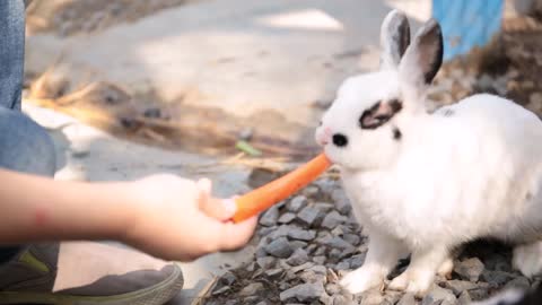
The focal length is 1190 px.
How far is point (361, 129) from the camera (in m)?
1.047
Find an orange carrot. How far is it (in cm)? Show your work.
Location: (279, 189)
Opposite edges: (233, 218), (329, 160)
Span in pixels = √((329 - 233)² + (218 - 160)²) = 112 px
Actual span ≈ 9.6 cm
Depth = focal length · actual span / span in pixels = 1190 · 9.6 / 112 = 102.0 cm
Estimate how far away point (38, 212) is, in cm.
84.1
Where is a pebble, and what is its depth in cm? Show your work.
Location: (460, 286)
Opposite edges: (445, 286), (477, 286)
Span in pixels = 477 - 445 = 32 px
Actual span ≈ 3.0 cm
Depth = focal length · actual span / span in pixels = 1190 · 3.0 / 32 = 111.6 cm
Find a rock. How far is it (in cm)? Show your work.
Location: (304, 293)
Opposite edges: (280, 295), (324, 290)
Span in pixels = √((324 - 280)² + (295 - 290)²) = 44 px
Actual span ≈ 4.3 cm
Depth = focal length · actual span / span in pixels = 1190 · 4.3 / 44 = 116.3 cm
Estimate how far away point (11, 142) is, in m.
0.973
